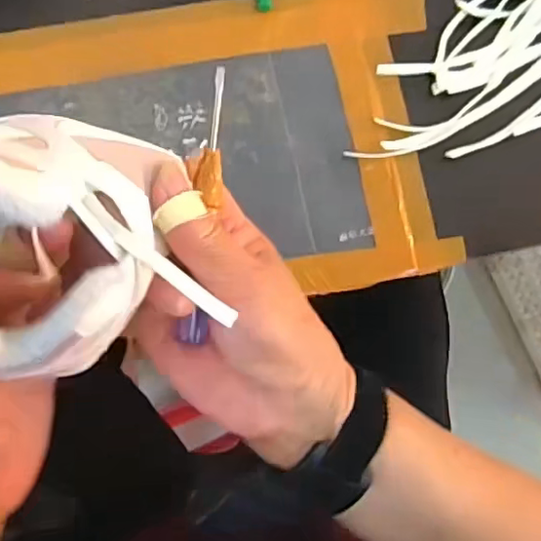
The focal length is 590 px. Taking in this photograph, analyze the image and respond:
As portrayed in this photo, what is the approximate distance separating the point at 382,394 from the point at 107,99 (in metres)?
0.247

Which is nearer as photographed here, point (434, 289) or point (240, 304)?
point (240, 304)

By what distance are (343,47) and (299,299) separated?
0.691 feet

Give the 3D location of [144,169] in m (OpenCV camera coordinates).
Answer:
(-0.051, -0.041, 0.239)

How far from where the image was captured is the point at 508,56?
16.40 inches

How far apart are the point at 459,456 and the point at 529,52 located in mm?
279

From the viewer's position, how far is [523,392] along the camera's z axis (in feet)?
3.794

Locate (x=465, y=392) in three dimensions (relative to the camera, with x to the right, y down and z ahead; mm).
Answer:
(375, 237, 1177)

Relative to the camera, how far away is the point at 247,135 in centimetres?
38.5

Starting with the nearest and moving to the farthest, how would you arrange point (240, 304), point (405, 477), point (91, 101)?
1. point (240, 304)
2. point (405, 477)
3. point (91, 101)

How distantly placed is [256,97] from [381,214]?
11.1 centimetres

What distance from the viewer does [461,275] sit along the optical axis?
46.45 inches

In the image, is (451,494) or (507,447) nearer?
(451,494)

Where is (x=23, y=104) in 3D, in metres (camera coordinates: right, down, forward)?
(-0.158, -0.106, 0.371)

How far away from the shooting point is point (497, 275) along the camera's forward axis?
117.6cm

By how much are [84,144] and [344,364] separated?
147mm

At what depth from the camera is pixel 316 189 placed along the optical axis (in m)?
0.386

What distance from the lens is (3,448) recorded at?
269 mm

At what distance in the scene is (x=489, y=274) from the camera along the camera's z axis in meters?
1.180

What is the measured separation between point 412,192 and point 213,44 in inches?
6.39

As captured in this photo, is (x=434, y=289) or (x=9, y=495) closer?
(x=9, y=495)

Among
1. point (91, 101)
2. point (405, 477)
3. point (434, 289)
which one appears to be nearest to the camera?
point (405, 477)

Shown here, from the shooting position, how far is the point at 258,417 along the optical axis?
265 millimetres
